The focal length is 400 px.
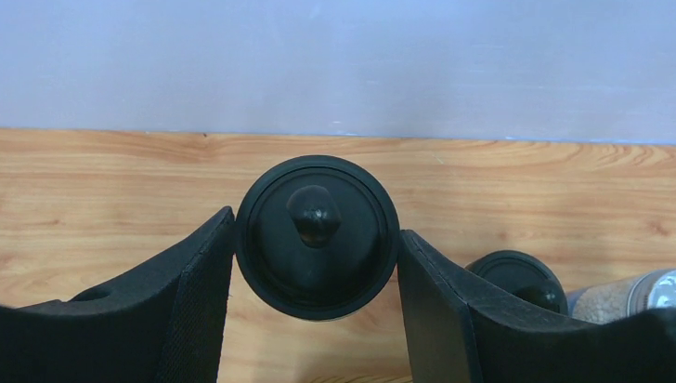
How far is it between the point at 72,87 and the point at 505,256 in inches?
13.82

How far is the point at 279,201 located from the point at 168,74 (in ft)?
0.733

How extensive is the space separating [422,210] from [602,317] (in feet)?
0.544

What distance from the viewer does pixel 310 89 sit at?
1.066ft

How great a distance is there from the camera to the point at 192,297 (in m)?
0.082

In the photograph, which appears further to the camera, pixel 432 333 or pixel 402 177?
pixel 402 177

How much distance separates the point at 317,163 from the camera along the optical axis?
140 mm

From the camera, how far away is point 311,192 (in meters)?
0.115

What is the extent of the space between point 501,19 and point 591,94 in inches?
5.18

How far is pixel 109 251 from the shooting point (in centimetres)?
34.1

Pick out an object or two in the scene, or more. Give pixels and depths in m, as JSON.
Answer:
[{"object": "grey-lidded jar", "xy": [672, 290], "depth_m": 0.201}, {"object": "black-capped jar", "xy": [316, 237], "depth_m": 0.119}, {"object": "counter", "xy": [69, 199], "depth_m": 0.356}]

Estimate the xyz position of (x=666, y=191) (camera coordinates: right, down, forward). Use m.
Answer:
(0.316, -0.001, 0.388)

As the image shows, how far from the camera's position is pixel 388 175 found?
380mm

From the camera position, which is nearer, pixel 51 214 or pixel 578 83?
pixel 578 83

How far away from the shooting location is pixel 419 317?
0.371 feet

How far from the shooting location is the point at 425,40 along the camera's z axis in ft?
0.900

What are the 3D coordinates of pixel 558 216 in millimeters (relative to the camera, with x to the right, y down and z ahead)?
(204, 23, 373)

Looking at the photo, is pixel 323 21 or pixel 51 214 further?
pixel 51 214
